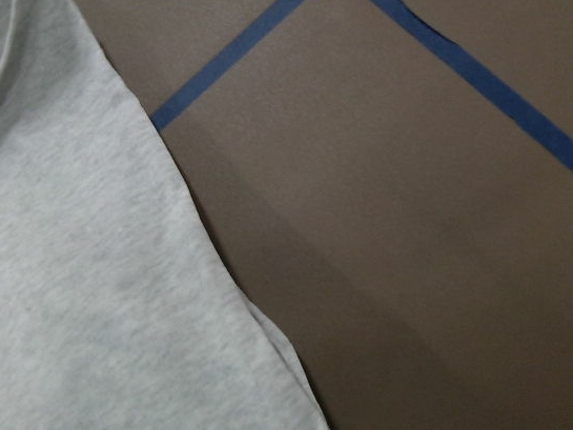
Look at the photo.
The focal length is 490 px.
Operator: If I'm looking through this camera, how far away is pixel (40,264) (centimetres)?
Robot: 22.7cm.
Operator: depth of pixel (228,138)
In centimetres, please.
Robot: 22.3cm.
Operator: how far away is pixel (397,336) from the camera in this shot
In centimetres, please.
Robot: 18.9cm.
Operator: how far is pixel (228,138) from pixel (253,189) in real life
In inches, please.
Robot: 1.1in.
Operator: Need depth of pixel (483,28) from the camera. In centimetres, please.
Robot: 21.0cm.
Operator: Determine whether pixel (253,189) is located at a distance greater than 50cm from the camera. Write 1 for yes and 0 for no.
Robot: 0
